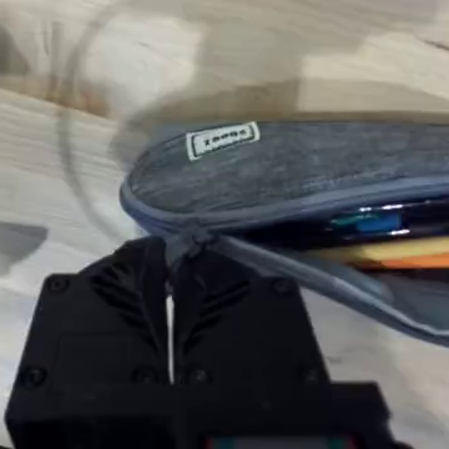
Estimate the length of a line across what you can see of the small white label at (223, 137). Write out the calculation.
True size ≈ 3.7 cm
Edges: (187, 147), (259, 129)
Size in the image = √((259 − 187)² + (147 − 129)²) = 74 px
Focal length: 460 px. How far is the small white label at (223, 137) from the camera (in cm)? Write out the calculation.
Distance = focal length × true size ÷ size in the image = 460 × 3.7 ÷ 74 = 23.0 cm
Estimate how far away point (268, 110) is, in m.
0.270
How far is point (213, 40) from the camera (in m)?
0.259
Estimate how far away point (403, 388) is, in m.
0.328
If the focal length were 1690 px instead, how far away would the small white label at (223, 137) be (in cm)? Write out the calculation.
Distance = focal length × true size ÷ size in the image = 1690 × 3.7 ÷ 74 = 84.5 cm
